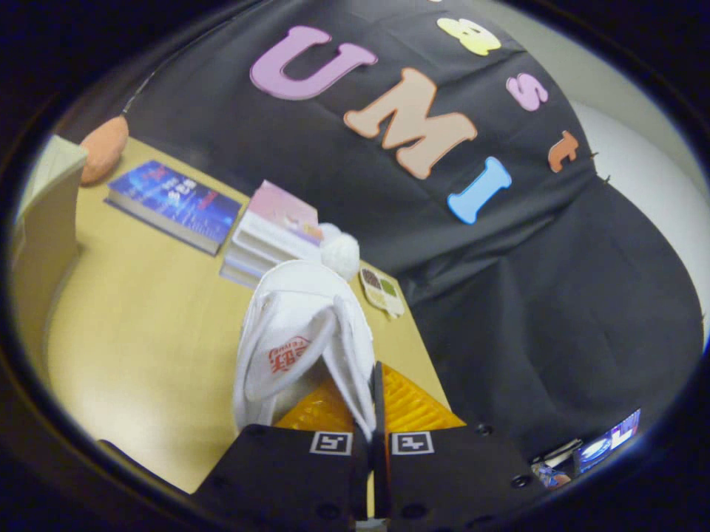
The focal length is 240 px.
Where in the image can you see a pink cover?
(271,233)

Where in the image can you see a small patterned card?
(382, 292)

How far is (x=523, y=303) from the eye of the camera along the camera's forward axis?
0.84 meters

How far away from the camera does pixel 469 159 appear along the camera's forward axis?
0.73 meters

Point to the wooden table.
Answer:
(138, 347)

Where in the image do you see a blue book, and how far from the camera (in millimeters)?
(175, 203), 349 millimeters

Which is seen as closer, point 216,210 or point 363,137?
point 216,210

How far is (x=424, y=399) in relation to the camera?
9.5 cm

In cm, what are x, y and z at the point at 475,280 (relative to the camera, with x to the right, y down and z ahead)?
(56.9, 7.5, 104.4)

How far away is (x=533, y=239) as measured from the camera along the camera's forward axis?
0.94m

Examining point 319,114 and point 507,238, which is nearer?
point 319,114

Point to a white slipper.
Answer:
(297, 332)

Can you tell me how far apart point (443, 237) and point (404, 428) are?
3.079 ft

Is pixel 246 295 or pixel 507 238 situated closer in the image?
pixel 246 295

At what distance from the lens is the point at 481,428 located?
0.189 ft

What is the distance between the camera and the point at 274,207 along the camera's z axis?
1.546 feet

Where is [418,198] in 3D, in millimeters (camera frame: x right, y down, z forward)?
(223, -278, 810)

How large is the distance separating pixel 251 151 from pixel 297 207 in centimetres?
30.6

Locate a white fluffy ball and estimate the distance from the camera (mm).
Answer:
(340, 255), 523 mm

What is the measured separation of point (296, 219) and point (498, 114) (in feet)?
2.74

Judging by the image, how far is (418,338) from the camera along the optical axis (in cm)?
67.9

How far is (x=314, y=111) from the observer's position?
1.833 ft

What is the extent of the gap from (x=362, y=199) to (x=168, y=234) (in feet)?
1.98
